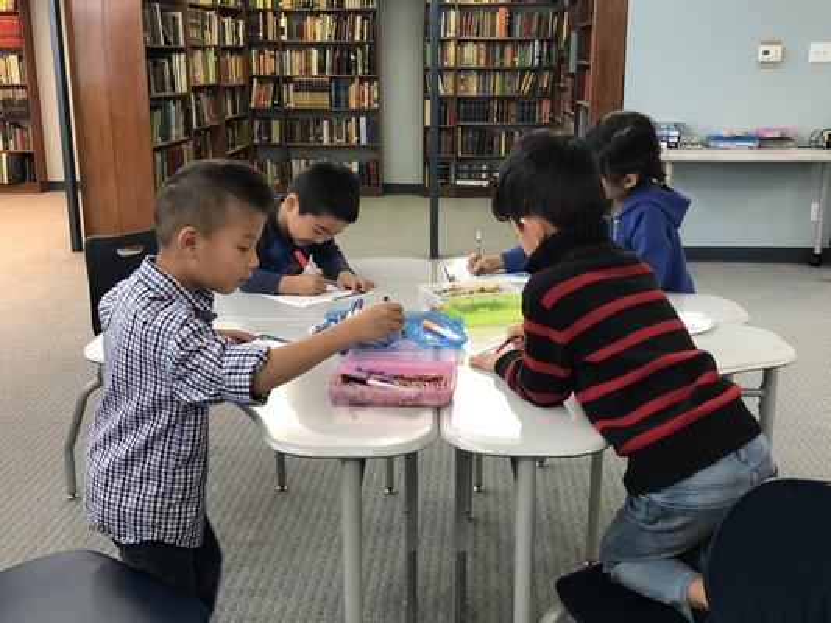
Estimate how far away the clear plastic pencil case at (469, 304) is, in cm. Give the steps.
Opposite edges: (417, 305), (521, 301)
True size parallel to the image plane ≈ 25.5 cm
Apparent size = sqrt((521 - 417)^2 + (305 - 301)^2) = 104 px
Focal length ≈ 840 px
Distance from the camera = focal length * true size / apparent size = 840 * 25.5 / 104 = 206.0 cm
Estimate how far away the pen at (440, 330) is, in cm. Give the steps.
Opposite edges: (422, 323), (463, 339)
True size parallel to the image plane ≈ 9.5 cm
Apparent size = sqrt((463 - 422)^2 + (339 - 323)^2) = 44 px
Distance from the camera = focal length * true size / apparent size = 840 * 9.5 / 44 = 181.4 cm
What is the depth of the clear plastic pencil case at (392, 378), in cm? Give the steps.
Opposite edges: (330, 377), (455, 379)
True size parallel to the image plane ≈ 22.5 cm
Apparent size = sqrt((455 - 330)^2 + (379 - 377)^2) = 125 px
Distance from the camera = focal length * true size / apparent size = 840 * 22.5 / 125 = 151.2 cm
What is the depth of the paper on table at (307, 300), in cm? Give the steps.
Opposite edges: (257, 295), (359, 293)
True size parallel to the image plane ≈ 27.0 cm
Apparent size = sqrt((359 - 257)^2 + (295 - 293)^2) = 102 px
Distance from the camera = focal length * true size / apparent size = 840 * 27.0 / 102 = 222.4 cm
